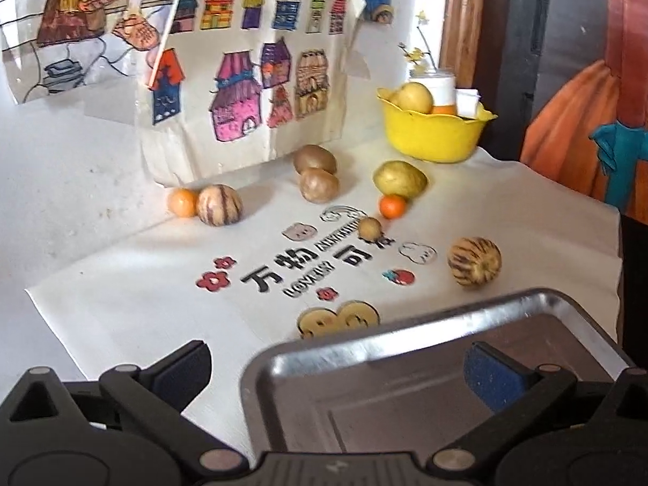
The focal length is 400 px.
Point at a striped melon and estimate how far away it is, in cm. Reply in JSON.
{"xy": [475, 261], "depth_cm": 35.9}
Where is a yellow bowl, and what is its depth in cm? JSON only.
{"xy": [433, 134], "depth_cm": 62.2}
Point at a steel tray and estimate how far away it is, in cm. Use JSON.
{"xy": [388, 354], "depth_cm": 29.1}
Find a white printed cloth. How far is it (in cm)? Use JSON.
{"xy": [130, 289], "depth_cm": 33.5}
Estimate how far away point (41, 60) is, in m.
0.250
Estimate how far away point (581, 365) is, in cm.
28.7
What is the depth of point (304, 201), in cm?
51.5
